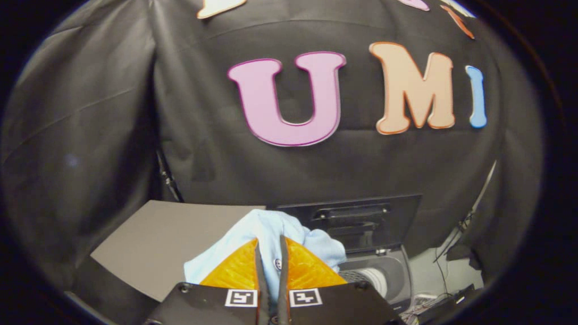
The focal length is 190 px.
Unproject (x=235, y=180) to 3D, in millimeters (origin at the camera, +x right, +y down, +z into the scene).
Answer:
(-186, 73, 626)

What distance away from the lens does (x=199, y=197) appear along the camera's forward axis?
2.029 feet

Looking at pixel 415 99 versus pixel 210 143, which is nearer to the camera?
pixel 415 99

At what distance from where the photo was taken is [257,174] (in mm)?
608

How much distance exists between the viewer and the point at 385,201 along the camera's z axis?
0.370 meters

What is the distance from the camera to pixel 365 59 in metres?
0.388

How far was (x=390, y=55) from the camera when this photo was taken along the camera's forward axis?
1.170 ft

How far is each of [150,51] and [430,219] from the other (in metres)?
1.320

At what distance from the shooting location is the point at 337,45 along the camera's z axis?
0.379 meters

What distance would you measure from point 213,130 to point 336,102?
37.8cm

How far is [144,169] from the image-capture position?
0.470 metres

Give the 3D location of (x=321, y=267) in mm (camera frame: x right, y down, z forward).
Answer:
(20, 72, 93)

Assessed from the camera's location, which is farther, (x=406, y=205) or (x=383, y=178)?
(x=383, y=178)

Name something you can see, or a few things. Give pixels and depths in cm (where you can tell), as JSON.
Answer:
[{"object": "washer", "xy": [382, 277], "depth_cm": 37.4}, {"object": "light blue cloth", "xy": [272, 229]}]

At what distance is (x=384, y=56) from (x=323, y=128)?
298 mm

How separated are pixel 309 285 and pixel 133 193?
0.605 metres

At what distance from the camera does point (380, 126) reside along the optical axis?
1.525 ft
